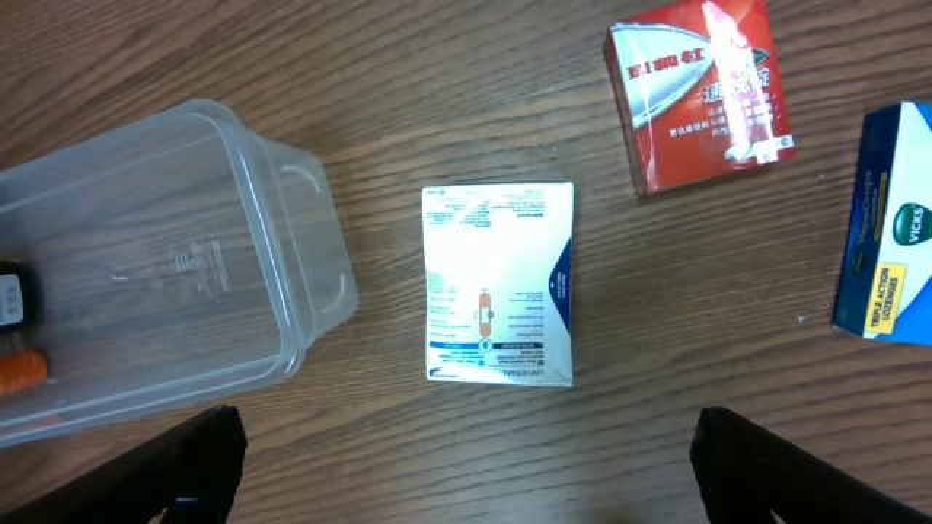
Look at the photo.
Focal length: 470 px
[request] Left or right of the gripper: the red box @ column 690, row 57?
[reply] right
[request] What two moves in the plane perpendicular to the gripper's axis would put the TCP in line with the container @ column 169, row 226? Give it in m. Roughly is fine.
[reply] 0.21 meters to the left, 0.04 meters down
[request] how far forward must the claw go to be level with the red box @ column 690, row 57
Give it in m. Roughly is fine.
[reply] 0.18 meters
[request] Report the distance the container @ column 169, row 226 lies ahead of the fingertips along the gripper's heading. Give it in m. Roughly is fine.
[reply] 0.24 meters
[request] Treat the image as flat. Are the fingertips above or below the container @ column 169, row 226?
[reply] below
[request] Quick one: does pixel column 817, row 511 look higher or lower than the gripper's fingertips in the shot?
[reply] lower
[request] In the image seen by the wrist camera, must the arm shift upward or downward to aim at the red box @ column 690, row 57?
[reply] up
